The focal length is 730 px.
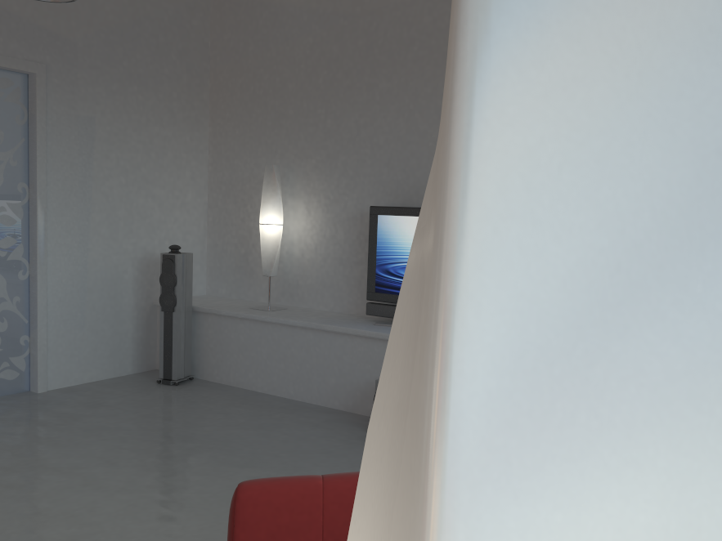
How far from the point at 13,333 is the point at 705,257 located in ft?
20.0

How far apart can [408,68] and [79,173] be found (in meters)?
2.78

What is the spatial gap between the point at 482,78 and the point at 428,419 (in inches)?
5.5

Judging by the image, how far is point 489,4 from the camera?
11.8 inches

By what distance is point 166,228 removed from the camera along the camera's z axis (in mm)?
6708

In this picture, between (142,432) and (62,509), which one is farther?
(142,432)

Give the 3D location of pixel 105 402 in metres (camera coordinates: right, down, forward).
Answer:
(-1.94, 1.01, 5.55)

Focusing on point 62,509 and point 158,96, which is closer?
point 62,509

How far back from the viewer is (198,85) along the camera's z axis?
22.6ft

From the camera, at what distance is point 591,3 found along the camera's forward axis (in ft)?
0.96

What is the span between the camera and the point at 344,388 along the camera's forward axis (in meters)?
5.52

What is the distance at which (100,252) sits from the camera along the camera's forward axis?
615cm

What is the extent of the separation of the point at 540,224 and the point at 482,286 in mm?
34

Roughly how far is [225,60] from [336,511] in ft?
18.3

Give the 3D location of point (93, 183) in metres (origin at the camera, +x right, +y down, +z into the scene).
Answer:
(-2.21, -0.72, 6.05)

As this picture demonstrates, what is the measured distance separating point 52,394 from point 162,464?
76.8 inches

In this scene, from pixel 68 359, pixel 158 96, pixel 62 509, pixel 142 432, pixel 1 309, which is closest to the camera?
pixel 62 509

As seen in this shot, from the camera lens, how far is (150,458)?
4.36 m

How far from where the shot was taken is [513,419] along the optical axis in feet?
0.92

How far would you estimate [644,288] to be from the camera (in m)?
0.28

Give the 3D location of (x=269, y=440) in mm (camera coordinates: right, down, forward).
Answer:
(-602, 1116, 4768)

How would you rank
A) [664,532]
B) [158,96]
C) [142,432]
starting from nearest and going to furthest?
[664,532] → [142,432] → [158,96]

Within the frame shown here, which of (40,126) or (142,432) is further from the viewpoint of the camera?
(40,126)
